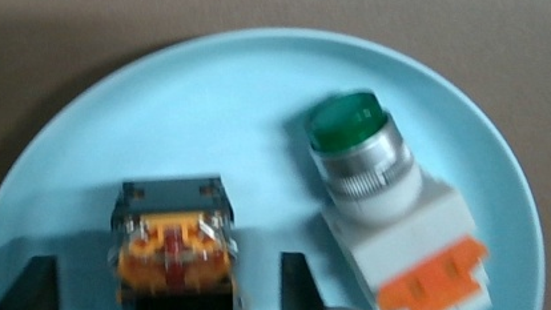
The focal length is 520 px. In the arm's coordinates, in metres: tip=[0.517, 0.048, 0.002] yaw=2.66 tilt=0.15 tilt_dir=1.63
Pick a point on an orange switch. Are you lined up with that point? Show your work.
Orange switch: at (177, 256)
Where the gripper would land: (170, 276)
Gap right in the image ~ 0.002 m
Gap up in the image ~ 0.019 m
Image right, in the arm's axes = (cos(yaw), sin(yaw)) = (cos(2.66), sin(2.66)) = (-0.886, 0.463)
Image up, in the arm's axes = (-sin(yaw), cos(yaw)) = (-0.463, -0.886)
Move = gap right * image right + gap up * image up = 0.002 * (-0.886, 0.463) + 0.019 * (-0.463, -0.886) = (-0.011, -0.016) m
New position = tip + move = (0.517, 0.048) + (-0.011, -0.016) = (0.506, 0.032) m
Distance to move = sqrt((-0.011)**2 + (-0.016)**2) = 0.019 m
Lined up (within 0.02 m)? 0.019 < 0.02, so yes
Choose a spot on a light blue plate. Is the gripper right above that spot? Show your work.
Light blue plate: at (210, 103)
Where the gripper would land: (170, 276)
Gap right in the image ~ 0.014 m
Gap up in the image ~ 0.055 m
Image right, in the arm's axes = (cos(yaw), sin(yaw)) = (cos(2.66), sin(2.66)) = (-0.886, 0.463)
Image up, in the arm's axes = (-sin(yaw), cos(yaw)) = (-0.463, -0.886)
Move = gap right * image right + gap up * image up = 0.014 * (-0.886, 0.463) + 0.055 * (-0.463, -0.886) = (-0.038, -0.042) m
New position = tip + move = (0.517, 0.048) + (-0.038, -0.042) = (0.479, 0.006) m
Distance to move = sqrt((-0.038)**2 + (-0.042)**2) = 0.057 m
Lined up (within 0.02 m)? 0.057 >= 0.02, so no
